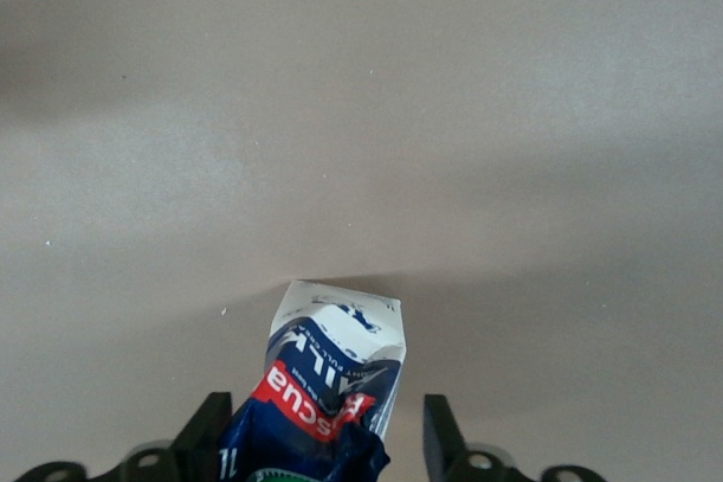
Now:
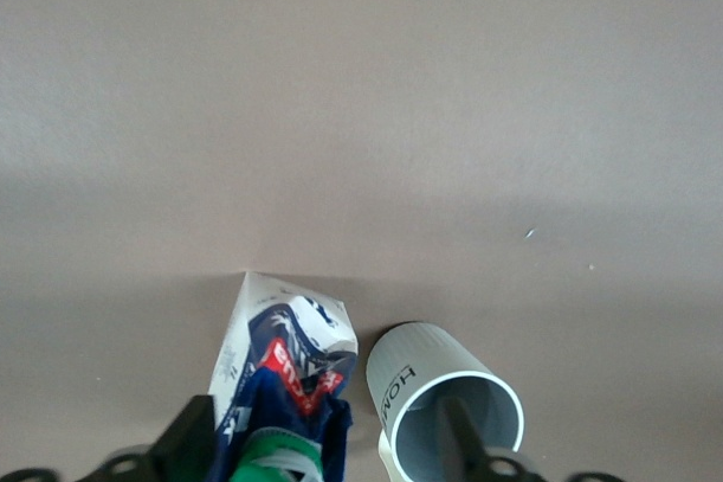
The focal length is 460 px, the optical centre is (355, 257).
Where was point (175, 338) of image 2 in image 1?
[682, 245]
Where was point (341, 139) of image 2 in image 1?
out of view
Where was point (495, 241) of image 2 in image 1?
out of view
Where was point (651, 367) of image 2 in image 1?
out of view
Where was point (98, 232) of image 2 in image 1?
[599, 145]
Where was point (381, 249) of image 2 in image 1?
out of view
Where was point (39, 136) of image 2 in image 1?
[537, 55]
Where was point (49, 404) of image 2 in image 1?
[557, 337]
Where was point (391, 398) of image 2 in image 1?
out of view
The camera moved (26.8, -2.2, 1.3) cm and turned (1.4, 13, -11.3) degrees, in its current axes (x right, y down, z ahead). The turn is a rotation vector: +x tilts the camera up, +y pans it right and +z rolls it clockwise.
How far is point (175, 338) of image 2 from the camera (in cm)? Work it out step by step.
Match in image 1: (682, 245)
Lens distortion: small
With the camera's turn undone = (682, 245) rotated by (-1.4, -13, 11.3) degrees = (541, 304)
Shift in x = 541 - 175 = 366 px
Pixels from centre = 541 - 355 = 186 px
Depth = (focal length × move right - pixels from centre × move ahead) / shift = (460 × 26.8 - 186 × 1.3) / 366 = (12328 - 241.8) / 366 = 12086.2 / 366 = 33.0 cm
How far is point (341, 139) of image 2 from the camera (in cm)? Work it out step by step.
Match in image 1: out of view, so can't triangulate
Depth by eye ≈ 31.8 cm
